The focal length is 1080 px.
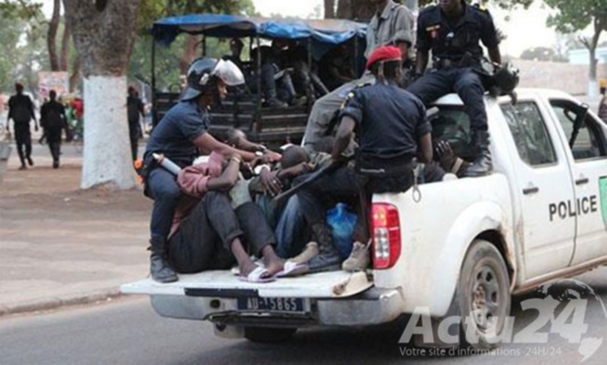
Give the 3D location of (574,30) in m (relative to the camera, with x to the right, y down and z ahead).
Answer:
(13.22, -7.41, 52.56)

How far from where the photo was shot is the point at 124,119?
17500 mm

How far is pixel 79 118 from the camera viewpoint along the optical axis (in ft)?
120

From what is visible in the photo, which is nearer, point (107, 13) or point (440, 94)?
point (440, 94)

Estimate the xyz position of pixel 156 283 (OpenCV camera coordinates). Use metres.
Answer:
(-0.92, 0.63, 6.72)

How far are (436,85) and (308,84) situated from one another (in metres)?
10.1

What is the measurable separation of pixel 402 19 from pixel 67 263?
4.67 m

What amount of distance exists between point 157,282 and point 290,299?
959 millimetres

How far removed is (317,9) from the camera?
210ft

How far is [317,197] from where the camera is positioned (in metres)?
6.81

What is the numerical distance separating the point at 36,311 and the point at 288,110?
8334 millimetres

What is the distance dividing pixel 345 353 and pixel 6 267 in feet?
17.1

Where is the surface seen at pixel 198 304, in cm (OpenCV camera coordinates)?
(-65, 75, 661)

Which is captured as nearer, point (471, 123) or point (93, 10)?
point (471, 123)

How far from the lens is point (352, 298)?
6.23m

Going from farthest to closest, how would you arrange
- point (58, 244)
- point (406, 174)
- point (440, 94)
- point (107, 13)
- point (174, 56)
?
point (174, 56) → point (107, 13) → point (58, 244) → point (440, 94) → point (406, 174)

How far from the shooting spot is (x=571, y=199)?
795cm

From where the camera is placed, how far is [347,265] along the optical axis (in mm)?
6387

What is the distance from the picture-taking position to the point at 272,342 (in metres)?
7.76

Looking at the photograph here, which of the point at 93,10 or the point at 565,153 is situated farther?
the point at 93,10

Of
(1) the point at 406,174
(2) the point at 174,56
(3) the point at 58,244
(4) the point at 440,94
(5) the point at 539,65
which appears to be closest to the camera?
(1) the point at 406,174

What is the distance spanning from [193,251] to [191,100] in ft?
3.33

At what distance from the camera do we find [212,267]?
274 inches
